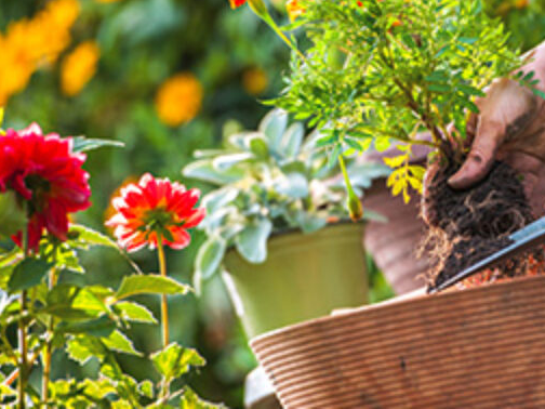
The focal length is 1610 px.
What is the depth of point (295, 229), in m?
1.700
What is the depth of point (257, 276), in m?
1.704
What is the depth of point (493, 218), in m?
1.211
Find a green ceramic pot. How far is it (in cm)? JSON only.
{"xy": [298, 278], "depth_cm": 170.0}
